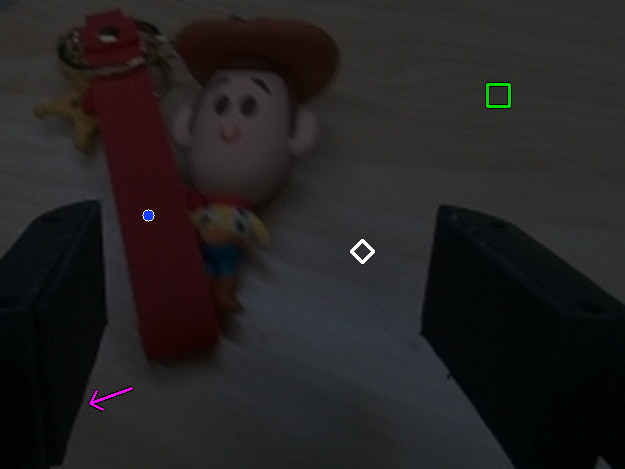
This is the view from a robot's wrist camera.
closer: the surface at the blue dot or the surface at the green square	The surface at the blue dot.
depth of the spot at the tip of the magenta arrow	12.5 centimetres.
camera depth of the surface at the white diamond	15.0 centimetres.
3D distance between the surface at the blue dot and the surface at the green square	10.6 centimetres.
